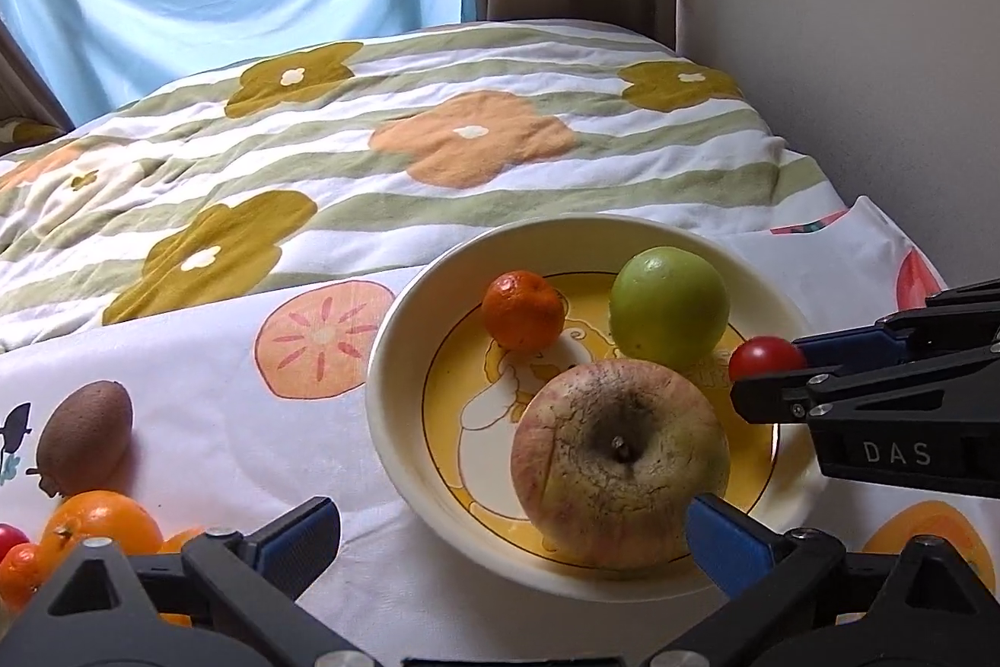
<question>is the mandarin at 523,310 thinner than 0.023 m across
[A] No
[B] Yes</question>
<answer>[A]</answer>
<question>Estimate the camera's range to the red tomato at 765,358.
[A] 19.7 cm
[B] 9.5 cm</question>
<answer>[A]</answer>
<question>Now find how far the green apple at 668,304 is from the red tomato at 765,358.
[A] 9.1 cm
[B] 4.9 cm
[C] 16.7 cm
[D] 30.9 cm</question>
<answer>[B]</answer>
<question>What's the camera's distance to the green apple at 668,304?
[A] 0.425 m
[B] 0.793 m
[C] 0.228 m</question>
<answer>[C]</answer>
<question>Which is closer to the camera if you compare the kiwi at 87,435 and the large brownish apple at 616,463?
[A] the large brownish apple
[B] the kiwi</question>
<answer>[A]</answer>
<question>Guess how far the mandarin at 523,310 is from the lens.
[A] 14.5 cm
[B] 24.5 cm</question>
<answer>[B]</answer>
